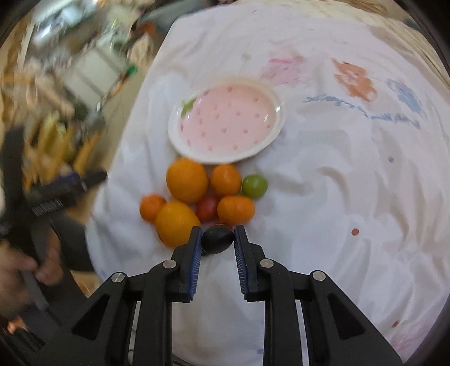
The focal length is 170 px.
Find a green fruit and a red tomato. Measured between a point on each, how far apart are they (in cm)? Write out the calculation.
Green fruit: pixel (254, 186), depth ≈ 21.4 cm
Red tomato: pixel (207, 208), depth ≈ 22.1 cm
Offset in the image plane ≈ 6.6 cm
Depth offset = 22.1 - 21.4 = 0.7 cm
Total distance = sqrt(offset in the image plane^2 + depth offset^2) = sqrt(6.6^2 + 0.7^2) = 6.6 cm
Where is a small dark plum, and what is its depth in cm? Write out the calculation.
Pixel: (217, 239)
Edges: (216, 225), (219, 253)
Span in pixels = sqrt((219 - 216)^2 + (253 - 225)^2) = 28 px
Actual span ≈ 2.0 cm
Distance from the camera = focal length * actual span / span in pixels = 170 * 2.0 / 28 = 12.1 cm
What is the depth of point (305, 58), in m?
0.283
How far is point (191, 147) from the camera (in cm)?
27.4
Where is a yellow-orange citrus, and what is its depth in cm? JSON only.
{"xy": [176, 222], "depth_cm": 19.3}
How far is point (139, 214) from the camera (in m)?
0.256
